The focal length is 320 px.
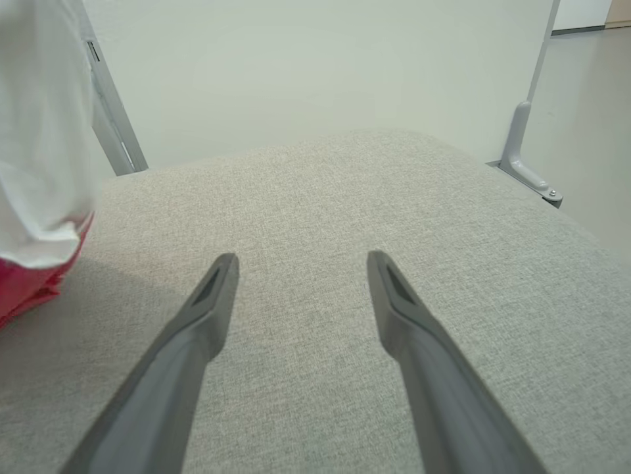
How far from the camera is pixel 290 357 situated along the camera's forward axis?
0.614ft

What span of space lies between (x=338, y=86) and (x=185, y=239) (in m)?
0.592

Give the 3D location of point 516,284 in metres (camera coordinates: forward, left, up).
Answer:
(0.227, -0.136, -0.032)

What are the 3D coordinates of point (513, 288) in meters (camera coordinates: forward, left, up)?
(0.224, -0.132, -0.035)

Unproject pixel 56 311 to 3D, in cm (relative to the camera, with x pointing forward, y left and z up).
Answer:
(21.1, 18.2, -5.3)

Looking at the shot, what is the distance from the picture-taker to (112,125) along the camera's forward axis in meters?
0.638

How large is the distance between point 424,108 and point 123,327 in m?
0.822

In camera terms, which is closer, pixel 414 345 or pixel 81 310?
pixel 414 345

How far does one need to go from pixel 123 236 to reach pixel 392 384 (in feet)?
0.816

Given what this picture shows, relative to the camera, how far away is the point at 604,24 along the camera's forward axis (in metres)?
2.742

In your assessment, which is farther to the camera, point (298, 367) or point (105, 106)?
point (105, 106)

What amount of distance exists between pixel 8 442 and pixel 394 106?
0.844m

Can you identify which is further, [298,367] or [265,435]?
[298,367]

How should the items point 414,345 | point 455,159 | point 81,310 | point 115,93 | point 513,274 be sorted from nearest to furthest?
point 414,345
point 81,310
point 513,274
point 455,159
point 115,93

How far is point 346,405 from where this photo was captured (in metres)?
0.167

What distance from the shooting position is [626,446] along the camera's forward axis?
152 millimetres

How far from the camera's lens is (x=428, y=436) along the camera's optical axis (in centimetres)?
6.3

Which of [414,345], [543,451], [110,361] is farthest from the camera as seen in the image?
[110,361]

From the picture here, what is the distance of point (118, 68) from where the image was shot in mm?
586

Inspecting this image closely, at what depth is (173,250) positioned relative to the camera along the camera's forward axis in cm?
25.9

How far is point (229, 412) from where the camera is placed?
165 mm

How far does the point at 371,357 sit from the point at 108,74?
0.704 metres

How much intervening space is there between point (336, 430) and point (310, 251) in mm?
128
